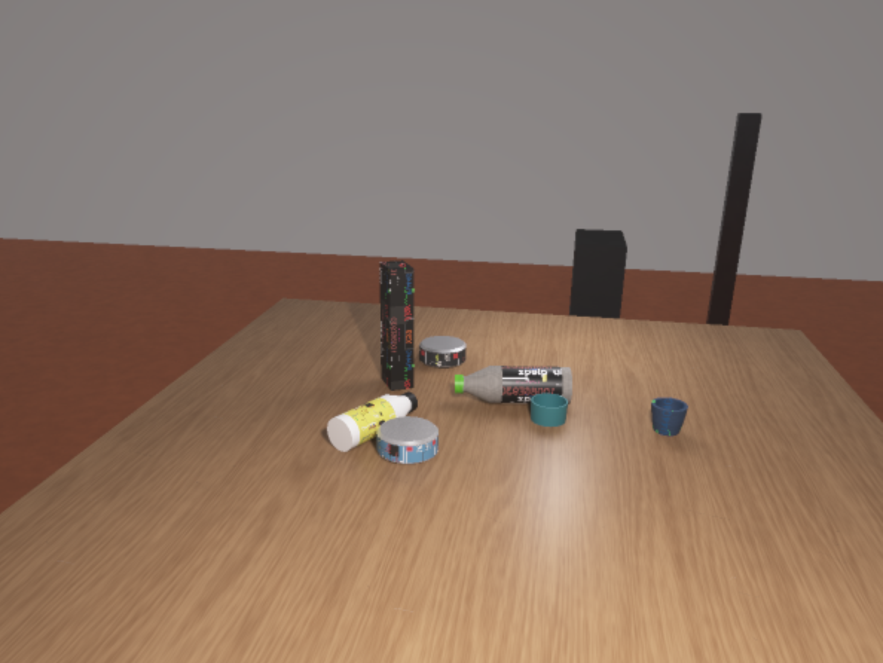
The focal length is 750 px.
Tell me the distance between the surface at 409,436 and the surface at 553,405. About 27 centimeters
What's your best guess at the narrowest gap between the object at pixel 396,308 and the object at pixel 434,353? About 6 centimeters
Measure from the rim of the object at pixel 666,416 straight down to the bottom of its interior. About 4 centimeters
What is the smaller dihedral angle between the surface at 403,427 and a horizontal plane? About 0 deg
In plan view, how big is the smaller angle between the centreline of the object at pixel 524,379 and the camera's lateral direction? About 0 deg
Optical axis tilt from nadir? About 71 deg
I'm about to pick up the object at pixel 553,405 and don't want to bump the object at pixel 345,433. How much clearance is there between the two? About 17 centimeters
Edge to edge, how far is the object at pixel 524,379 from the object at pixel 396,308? About 7 centimeters
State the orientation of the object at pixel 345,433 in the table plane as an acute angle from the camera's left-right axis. About 52 deg
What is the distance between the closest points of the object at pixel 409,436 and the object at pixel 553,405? About 17 centimeters
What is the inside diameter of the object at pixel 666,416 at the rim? About 4 centimeters
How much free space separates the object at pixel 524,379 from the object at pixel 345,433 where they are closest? About 8 centimeters
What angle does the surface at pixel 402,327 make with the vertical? About 0 deg
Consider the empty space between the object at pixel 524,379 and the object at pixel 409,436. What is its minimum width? About 13 centimeters
